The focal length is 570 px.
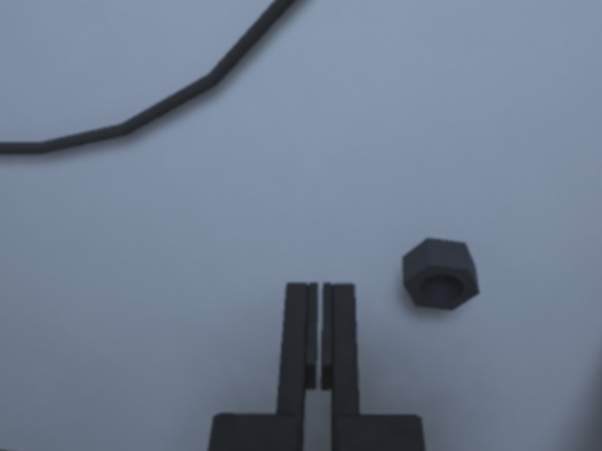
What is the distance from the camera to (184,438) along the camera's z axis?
1.216ft

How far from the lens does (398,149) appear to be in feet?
0.615

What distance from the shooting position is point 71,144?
0.198 metres

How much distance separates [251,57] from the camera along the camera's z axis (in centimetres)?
16.8

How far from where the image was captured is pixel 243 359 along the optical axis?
29.7 centimetres

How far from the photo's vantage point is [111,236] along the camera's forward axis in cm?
23.8

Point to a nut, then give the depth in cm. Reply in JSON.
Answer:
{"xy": [442, 286], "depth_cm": 22.7}

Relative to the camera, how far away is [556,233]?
0.680 feet

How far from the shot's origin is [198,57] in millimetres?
171
